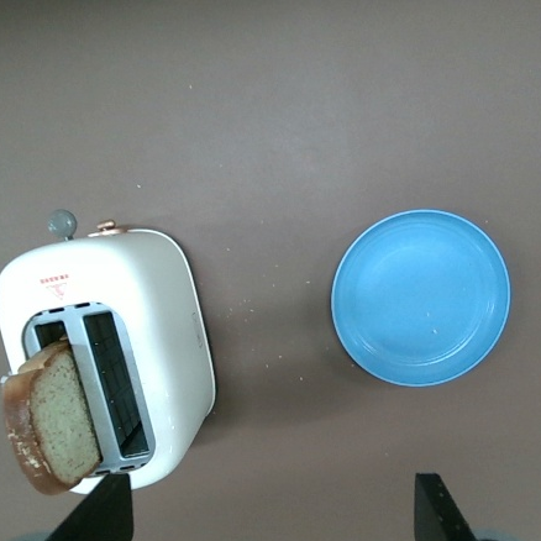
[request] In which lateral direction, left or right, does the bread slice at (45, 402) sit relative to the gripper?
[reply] left
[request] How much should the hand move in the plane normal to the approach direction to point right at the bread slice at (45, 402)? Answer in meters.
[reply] left 0.184 m; down 0.029 m
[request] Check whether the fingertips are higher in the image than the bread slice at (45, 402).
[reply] no
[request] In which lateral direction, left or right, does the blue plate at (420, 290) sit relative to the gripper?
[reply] right
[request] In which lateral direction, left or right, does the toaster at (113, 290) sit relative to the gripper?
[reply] left
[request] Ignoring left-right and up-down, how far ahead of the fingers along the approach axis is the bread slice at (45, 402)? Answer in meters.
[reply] about 0.187 m
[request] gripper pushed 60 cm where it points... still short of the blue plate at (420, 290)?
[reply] no
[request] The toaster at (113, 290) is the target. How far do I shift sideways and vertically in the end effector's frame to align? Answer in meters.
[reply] left 0.145 m; up 0.051 m
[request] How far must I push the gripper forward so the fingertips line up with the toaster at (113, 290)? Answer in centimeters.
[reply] about 22.6 cm
